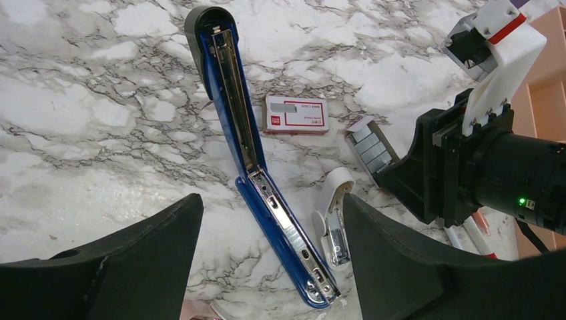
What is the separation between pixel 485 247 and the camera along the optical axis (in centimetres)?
34.5

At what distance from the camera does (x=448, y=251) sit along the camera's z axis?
77 mm

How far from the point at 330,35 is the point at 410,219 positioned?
0.789ft

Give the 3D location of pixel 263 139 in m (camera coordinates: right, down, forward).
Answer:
(-0.023, -0.026, 0.303)

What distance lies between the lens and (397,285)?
0.262 ft

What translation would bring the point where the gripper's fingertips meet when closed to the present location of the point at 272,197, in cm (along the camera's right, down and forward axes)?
(-0.5, 1.2, 11.6)

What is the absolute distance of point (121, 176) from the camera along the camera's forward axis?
25.8cm

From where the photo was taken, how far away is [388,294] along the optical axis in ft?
0.28

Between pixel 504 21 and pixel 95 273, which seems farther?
pixel 504 21

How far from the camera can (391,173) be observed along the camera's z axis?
282 millimetres

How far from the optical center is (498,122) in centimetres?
20.9

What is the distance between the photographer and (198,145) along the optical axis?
28.2 cm

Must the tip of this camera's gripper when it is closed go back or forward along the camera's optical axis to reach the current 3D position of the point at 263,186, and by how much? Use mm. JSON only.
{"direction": "forward", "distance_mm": 115}

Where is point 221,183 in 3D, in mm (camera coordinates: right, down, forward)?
(-62, 20, 282)

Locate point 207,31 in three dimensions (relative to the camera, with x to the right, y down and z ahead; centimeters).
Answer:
(-4.7, -7.9, 17.2)

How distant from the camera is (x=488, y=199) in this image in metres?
0.20

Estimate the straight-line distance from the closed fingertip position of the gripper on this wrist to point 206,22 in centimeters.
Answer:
11.1

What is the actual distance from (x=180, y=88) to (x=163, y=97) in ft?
0.06

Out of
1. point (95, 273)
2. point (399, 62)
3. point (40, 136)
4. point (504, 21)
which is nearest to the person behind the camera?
point (95, 273)

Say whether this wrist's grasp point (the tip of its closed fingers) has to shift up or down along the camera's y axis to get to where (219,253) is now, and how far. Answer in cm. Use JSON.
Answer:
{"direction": "down", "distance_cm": 6.5}

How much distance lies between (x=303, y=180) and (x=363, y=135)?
88 millimetres

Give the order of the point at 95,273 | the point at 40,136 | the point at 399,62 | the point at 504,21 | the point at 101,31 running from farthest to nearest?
the point at 399,62 > the point at 101,31 > the point at 40,136 > the point at 504,21 > the point at 95,273

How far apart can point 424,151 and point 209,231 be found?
199mm

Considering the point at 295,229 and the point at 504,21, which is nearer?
the point at 504,21

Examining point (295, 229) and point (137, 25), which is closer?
point (295, 229)

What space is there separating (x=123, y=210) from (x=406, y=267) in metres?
0.25

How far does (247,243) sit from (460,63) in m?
0.23
